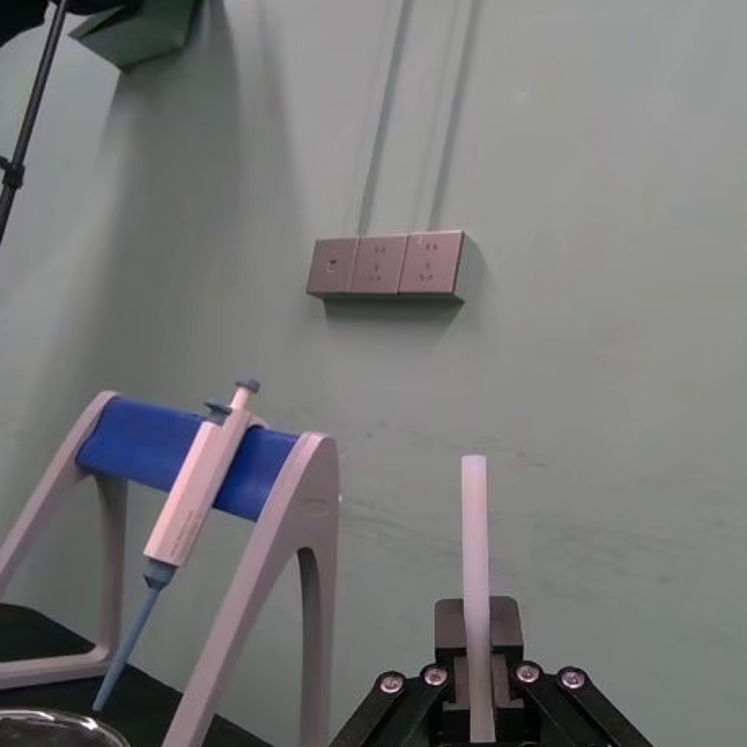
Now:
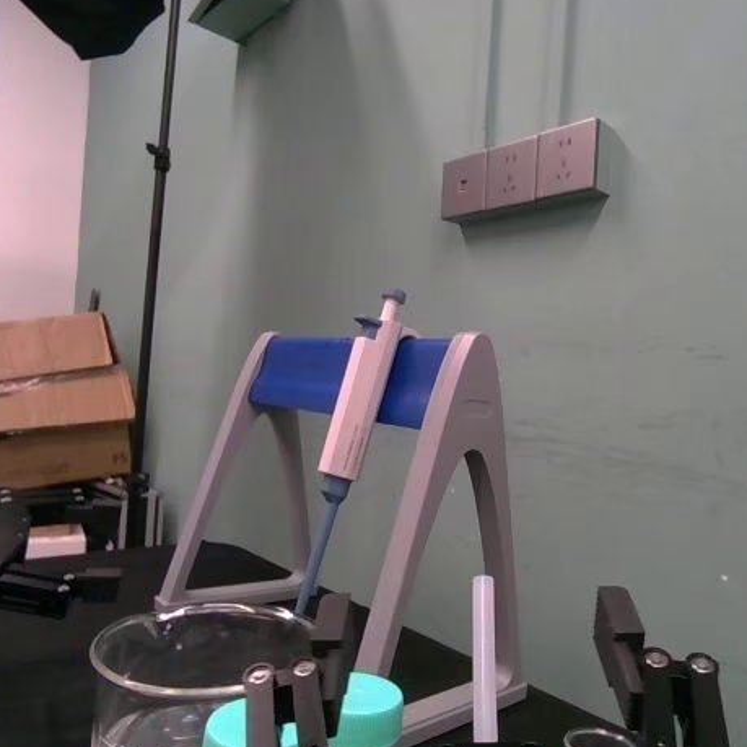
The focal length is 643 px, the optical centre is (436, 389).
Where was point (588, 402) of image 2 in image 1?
[423, 491]
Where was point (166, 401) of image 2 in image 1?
out of view
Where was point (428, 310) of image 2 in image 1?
[283, 379]
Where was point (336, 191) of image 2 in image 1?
[203, 241]
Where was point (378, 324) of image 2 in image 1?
[227, 412]
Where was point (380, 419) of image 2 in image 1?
[216, 505]
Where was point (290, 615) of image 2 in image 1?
[94, 725]
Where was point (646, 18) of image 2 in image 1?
[514, 154]
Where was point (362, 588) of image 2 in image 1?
[170, 657]
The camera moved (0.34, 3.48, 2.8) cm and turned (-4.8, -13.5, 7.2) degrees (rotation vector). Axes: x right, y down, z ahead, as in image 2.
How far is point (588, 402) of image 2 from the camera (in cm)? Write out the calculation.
In image 1: (423, 491)
Lens distortion: small
Without the rotation = (423, 491) rotated by (4.8, 13.5, -7.2) degrees = (586, 429)
Shift in y = 429 - 402 = 27 px
Pixels from centre = 429 - 389 = 40 px
Depth = (focal length × move down - pixels from centre × move ahead) / shift = (643 × 3.48 - 40 × 2.8) / 27 = (2237.64 - 112) / 27 = 2125.64 / 27 = 78.7 cm
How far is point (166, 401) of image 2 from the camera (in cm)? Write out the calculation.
In image 1: out of view, so can't triangulate
Depth ≈ 176.6 cm
